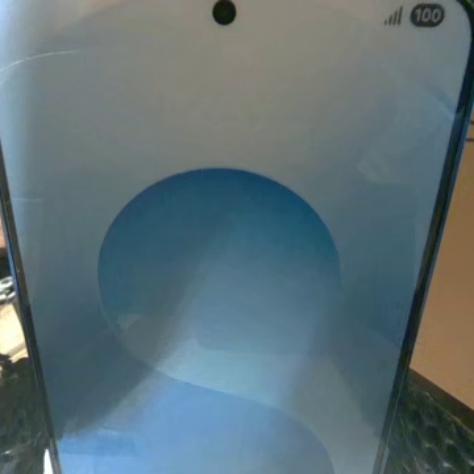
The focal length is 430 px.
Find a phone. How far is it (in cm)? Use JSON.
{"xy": [225, 133], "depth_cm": 6.6}
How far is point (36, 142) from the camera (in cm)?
6.7
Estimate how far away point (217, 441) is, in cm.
9.0
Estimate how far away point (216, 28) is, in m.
0.060
